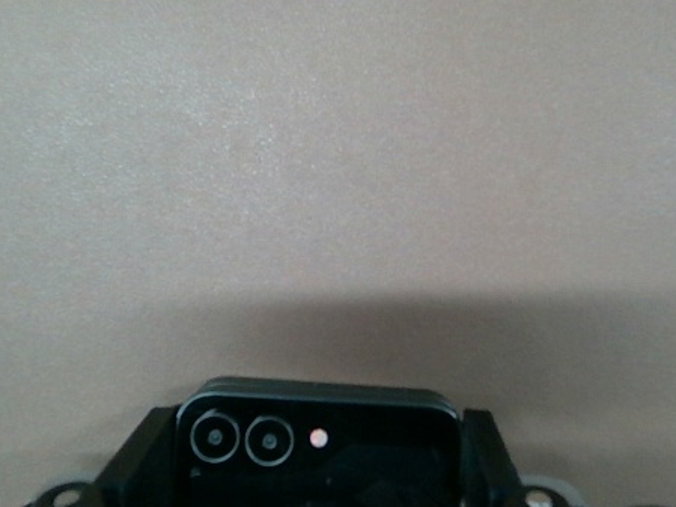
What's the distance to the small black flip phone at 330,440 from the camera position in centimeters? Approx. 14.3cm.
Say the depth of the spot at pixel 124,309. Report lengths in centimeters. Approx. 15.8cm.
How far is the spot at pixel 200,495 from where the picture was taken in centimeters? Approx. 14.3cm.
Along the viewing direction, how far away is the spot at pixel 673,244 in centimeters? Approx. 15.7cm.
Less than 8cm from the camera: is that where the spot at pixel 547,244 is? No.
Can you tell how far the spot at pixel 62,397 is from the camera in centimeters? Approx. 15.8cm.
